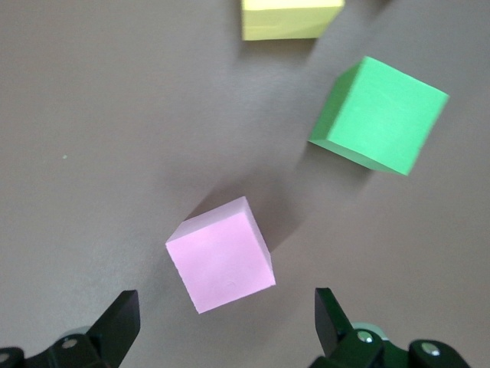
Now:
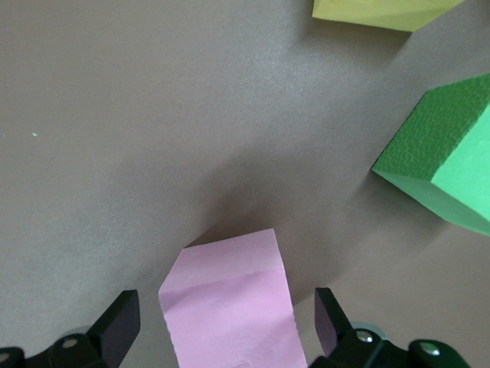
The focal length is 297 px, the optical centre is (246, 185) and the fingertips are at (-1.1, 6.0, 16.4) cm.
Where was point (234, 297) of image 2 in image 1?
[216, 238]
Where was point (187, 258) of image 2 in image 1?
[185, 225]
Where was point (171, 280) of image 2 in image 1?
[173, 236]
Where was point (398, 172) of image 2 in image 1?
[317, 138]
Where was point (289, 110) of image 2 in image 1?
[241, 109]
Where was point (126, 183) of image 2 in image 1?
[134, 181]
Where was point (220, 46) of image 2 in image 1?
[183, 72]
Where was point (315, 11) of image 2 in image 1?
[244, 37]
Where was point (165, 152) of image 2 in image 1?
[158, 153]
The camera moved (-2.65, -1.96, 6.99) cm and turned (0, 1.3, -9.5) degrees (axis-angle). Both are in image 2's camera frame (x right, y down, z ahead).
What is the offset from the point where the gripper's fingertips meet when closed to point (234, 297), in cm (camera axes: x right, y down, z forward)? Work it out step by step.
Same point in image 1: (216, 238)
Lens distortion: small
With the camera's turn undone = (216, 238) rotated by (0, -1.3, 9.5) degrees = (201, 232)
Shift in y = 232 - 297 = -65 px
Pixels from centre = 232 - 185 = 47 px
Depth = (focal length * move down - pixels from centre * move ahead) / shift = (297 * (-1.96) - 47 * 6.99) / (-65) = (-582.12 - 328.53) / (-65) = -910.65 / (-65) = 14.0 cm
Right of the camera = (x - centre x) * depth / focal length = (234 - 246) * 14.0 / 297 = -0.6 cm
Down from the camera = (y - centre y) * depth / focal length = (297 - 185) * 14.0 / 297 = 5.3 cm
Offset = (right, down, depth) - fingertips = (-0.6, 5.3, 14.0) - (-1.1, 6.0, 16.4) = (0.5, -0.7, -2.4) cm
Is that point where the fingertips would close? yes
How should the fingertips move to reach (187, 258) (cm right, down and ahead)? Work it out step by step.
Same point in image 1: (185, 225)
Lens distortion: small
With the camera's turn undone = (185, 225) rotated by (0, -1.3, 9.5) degrees = (172, 214)
Shift in y = 214 - 258 = -44 px
Pixels from centre = 214 - 185 = 29 px
Depth = (focal length * move down - pixels from centre * move ahead) / shift = (297 * (-1.96) - 29 * 6.99) / (-44) = (-582.12 - 202.71) / (-44) = -784.83 / (-44) = 17.8 cm
Right of the camera = (x - centre x) * depth / focal length = (187 - 246) * 17.8 / 297 = -3.5 cm
Down from the camera = (y - centre y) * depth / focal length = (258 - 185) * 17.8 / 297 = 4.4 cm
Offset = (right, down, depth) - fingertips = (-3.5, 4.4, 17.8) - (-1.1, 6.0, 16.4) = (-2.4, -1.6, 1.4) cm
Is that point where the fingertips would close? no
